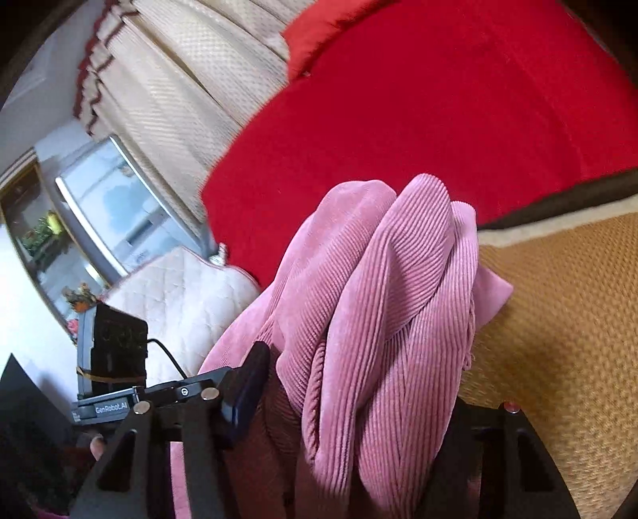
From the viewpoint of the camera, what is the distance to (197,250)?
4.331 ft

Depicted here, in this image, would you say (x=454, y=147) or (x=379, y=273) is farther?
(x=454, y=147)

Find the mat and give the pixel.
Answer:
(566,319)

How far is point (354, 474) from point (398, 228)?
0.097 metres

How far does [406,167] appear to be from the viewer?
381 mm

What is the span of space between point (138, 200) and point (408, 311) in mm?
1587

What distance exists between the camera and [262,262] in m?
0.697

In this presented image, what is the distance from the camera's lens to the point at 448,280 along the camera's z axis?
0.084 m

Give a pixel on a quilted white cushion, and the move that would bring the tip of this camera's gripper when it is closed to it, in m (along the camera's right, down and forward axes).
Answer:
(180, 296), offset (-0.520, 0.035, 0.658)

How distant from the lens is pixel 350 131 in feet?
1.439

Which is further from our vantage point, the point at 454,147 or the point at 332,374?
the point at 454,147

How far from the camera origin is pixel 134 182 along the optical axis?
1.091 meters

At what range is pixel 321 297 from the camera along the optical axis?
0.316 ft

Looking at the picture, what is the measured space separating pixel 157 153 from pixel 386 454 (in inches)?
62.16

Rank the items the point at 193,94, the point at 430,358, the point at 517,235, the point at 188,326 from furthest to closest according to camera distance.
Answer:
the point at 193,94 → the point at 188,326 → the point at 517,235 → the point at 430,358

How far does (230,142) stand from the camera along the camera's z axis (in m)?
0.918

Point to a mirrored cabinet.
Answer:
(104, 208)

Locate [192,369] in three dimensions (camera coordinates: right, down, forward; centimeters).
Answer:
(-31.9, 23.0, 51.3)

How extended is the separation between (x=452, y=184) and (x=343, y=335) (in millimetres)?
367

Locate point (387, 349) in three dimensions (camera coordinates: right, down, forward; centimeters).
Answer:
(2.4, 2.7, 8.7)
